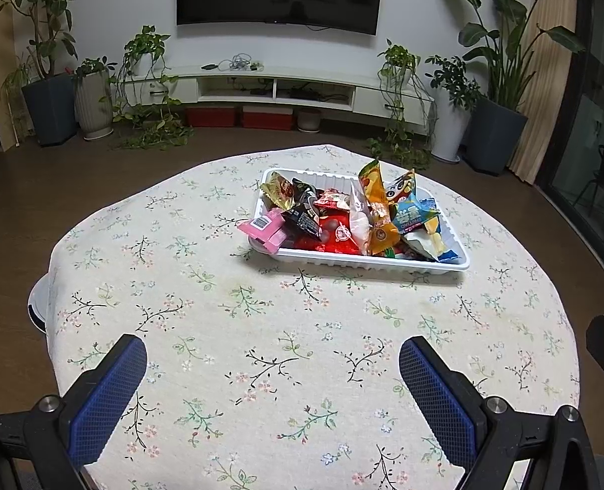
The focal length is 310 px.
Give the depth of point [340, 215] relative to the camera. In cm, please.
42
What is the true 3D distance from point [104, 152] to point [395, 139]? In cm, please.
206
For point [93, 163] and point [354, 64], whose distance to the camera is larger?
point [354, 64]
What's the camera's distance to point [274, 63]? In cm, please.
203
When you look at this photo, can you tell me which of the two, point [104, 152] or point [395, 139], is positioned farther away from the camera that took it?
point [395, 139]
